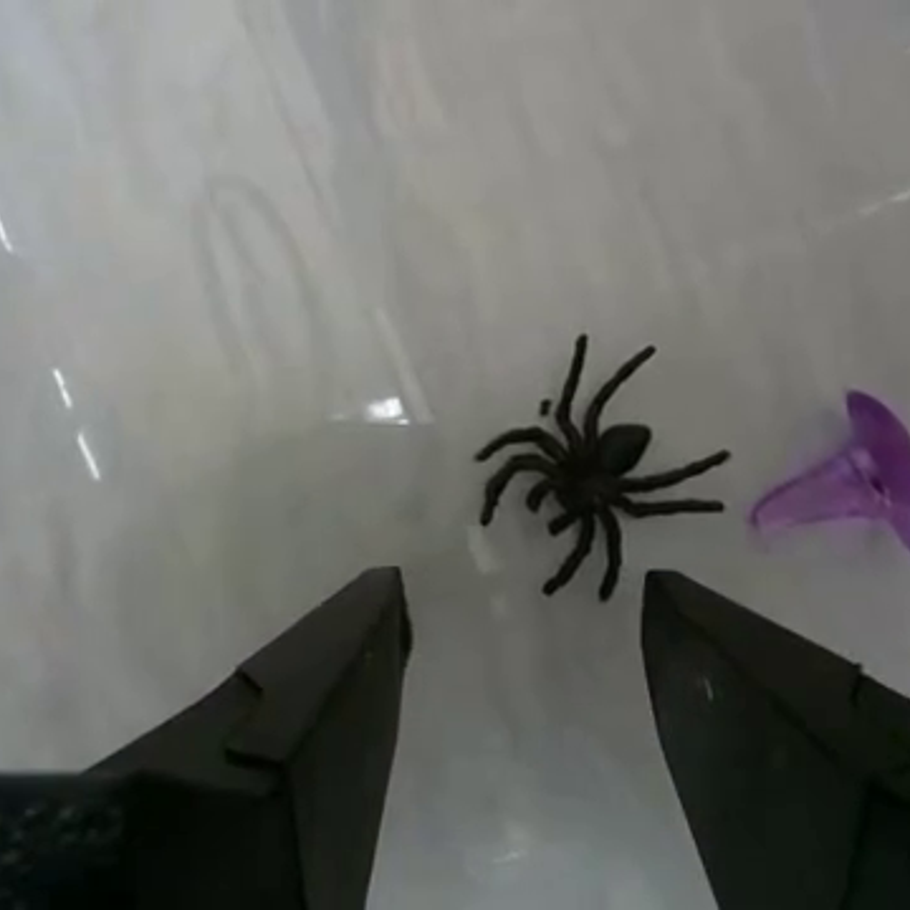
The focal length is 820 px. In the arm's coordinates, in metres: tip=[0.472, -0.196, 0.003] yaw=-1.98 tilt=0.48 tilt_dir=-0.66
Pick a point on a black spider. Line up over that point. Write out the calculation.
Black spider: pixel (595, 473)
Spot straight below the gripper: (525, 606)
Gap right in the image ≈ 0.009 m
Gap up in the image ≈ 0.018 m
Image right, in the arm's axes = (cos(yaw), sin(yaw)) = (cos(-1.98), sin(-1.98)) = (-0.398, -0.917)
Image up, in the arm's axes = (-sin(yaw), cos(yaw)) = (0.917, -0.398)
Move = gap right * image right + gap up * image up = 0.009 * (-0.398, -0.917) + 0.018 * (0.917, -0.398) = (0.013, -0.015) m
Target = tip + move = (0.472, -0.196) + (0.013, -0.015) = (0.485, -0.211) m
Length of the move = sqrt(0.013^2 + (-0.015)^2) = 0.01985 m
Lined up to begin with (within 0.02 m)? 0.01985 < 0.02, so yes
